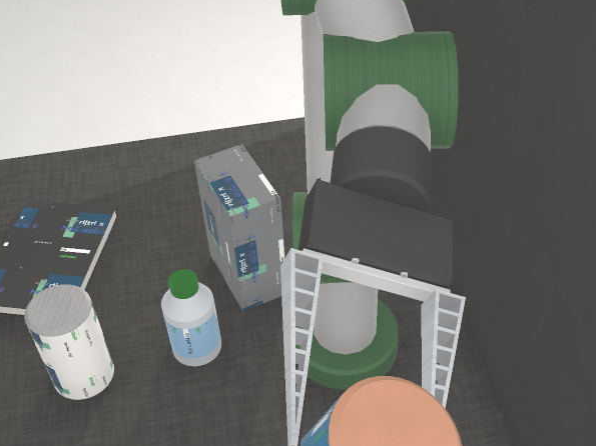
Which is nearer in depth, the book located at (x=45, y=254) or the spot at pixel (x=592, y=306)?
The closer one is the spot at pixel (x=592, y=306).
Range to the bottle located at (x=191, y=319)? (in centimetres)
I'd say 86.5 cm.
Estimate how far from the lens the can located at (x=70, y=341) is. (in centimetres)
Maybe 82.4 cm.
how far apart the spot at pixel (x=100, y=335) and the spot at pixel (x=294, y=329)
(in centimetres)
Best guess: 43.4 cm.
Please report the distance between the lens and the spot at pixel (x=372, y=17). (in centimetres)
I'd estimate 61.7 cm.
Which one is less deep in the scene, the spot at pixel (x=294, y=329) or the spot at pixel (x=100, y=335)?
The spot at pixel (x=294, y=329).
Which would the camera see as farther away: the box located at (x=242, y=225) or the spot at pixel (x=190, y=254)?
The spot at pixel (x=190, y=254) sits farther back.
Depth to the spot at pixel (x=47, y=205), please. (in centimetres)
Estimated at 109.1 cm.
